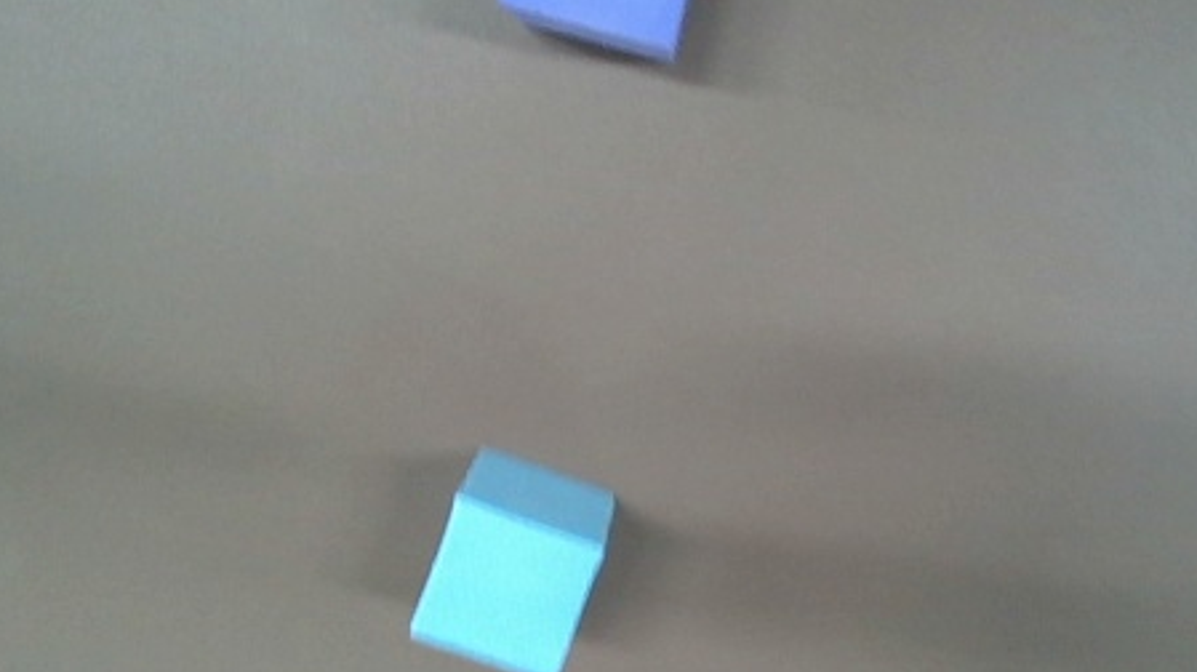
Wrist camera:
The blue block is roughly 0.058 metres across.
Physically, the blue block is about 0.082 metres in length.
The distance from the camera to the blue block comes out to 0.385 metres.
